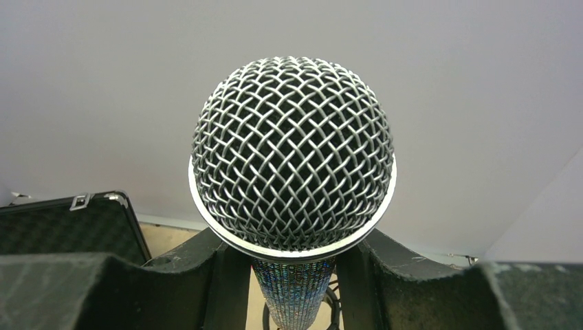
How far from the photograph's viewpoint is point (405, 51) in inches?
14.64

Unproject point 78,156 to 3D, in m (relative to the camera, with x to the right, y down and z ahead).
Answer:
(-0.469, -0.027, 0.634)

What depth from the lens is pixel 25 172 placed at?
28.11 inches

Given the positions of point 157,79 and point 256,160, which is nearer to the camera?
point 256,160

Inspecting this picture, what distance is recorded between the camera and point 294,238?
0.259 ft

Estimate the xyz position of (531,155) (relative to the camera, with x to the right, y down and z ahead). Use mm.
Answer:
(349, -21, 439)

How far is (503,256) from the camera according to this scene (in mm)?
564

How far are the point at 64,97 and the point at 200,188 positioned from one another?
1.974 ft

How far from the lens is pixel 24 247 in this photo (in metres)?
0.505

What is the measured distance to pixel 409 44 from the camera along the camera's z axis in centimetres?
36.5

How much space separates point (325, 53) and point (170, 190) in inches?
18.22

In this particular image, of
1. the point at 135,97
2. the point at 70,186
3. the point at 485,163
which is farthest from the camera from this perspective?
the point at 70,186

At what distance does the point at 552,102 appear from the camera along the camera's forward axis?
0.380m

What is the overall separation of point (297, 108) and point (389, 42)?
0.348 m

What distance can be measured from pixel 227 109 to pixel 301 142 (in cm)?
2.2

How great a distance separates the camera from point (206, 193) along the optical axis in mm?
81

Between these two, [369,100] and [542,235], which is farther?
[542,235]

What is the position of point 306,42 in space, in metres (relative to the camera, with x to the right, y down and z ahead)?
(0.013, -0.164, 0.387)

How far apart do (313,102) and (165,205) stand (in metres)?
0.721

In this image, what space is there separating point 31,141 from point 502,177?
0.911 m

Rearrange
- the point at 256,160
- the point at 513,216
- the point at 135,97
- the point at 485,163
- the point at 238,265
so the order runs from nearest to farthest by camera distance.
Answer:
1. the point at 256,160
2. the point at 238,265
3. the point at 485,163
4. the point at 135,97
5. the point at 513,216

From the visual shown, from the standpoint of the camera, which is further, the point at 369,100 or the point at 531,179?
the point at 531,179

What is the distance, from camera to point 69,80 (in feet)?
1.623
